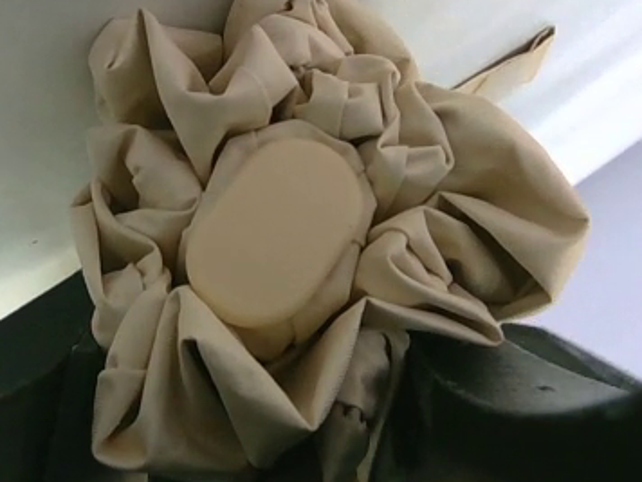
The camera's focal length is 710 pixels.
whats the distance gripper tips -> the beige canopy
Measure in centimeters. Number only. 7.3
whats the distance gripper tips -> the tan end cap
Measure in centimeters. Number only. 6.8
